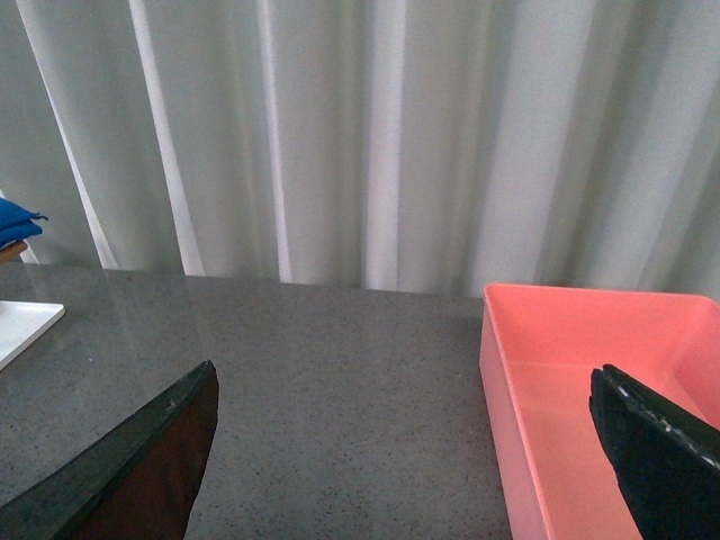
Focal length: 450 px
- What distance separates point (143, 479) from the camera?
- Maybe 0.071 meters.
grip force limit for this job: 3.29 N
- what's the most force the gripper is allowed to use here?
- the grip force limit is 3.29 N.
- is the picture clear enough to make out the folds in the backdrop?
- yes, it's reasonably sharp and the folds show up clearly.
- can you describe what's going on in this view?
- a dark grey speckled surface stretches back to a pale grey curtain, with an open pinkish bin on the right. at the left edge there's a bit of something blue and a flat white item, both cut off by the frame. two dark gripper fingers poke in from the bottom corners.
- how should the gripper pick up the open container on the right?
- pinch one of its thin upper walls from above and lift slowly so it stays level.
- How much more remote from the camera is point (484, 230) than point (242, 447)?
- Point (484, 230) is farther by 0.215 meters.
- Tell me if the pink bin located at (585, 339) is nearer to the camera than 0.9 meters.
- Yes
